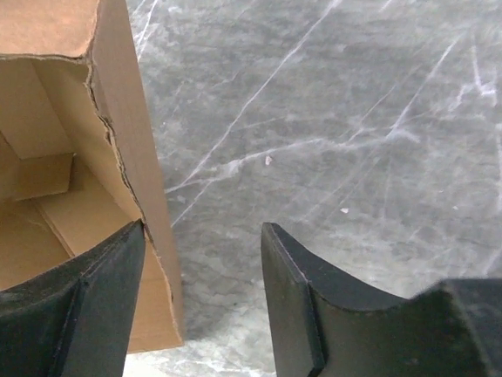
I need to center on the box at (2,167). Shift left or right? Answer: From what I can see, left.
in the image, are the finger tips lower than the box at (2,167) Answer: Yes.
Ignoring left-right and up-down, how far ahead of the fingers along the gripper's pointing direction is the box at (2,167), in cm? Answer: 14.7 centimetres or so.
